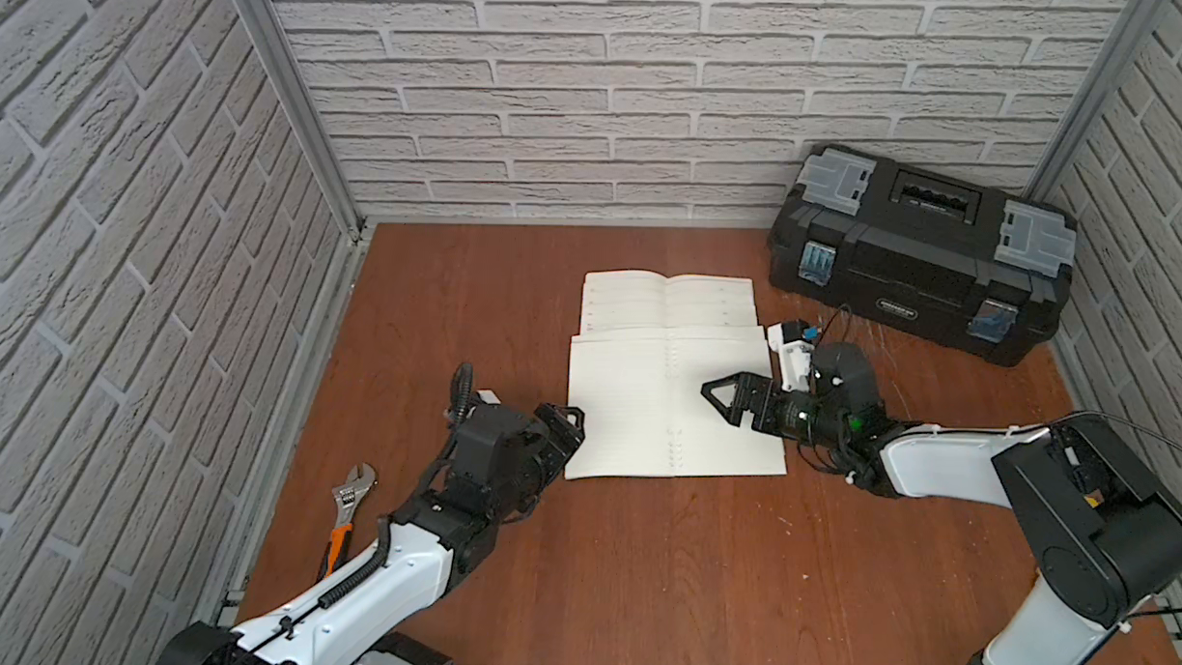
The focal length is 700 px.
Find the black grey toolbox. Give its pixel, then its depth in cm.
(968, 269), 95.7 cm
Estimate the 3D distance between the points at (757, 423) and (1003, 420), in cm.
41.1
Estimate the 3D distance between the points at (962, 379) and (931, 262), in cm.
21.3
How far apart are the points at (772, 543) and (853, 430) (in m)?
0.23
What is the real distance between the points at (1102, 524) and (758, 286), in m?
0.70
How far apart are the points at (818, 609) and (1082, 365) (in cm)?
61.0
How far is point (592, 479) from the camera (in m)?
0.94
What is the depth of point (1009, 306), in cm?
94.9
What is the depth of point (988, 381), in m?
1.04
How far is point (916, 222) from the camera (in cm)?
100.0
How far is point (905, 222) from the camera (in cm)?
99.9
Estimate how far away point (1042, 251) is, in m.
0.95
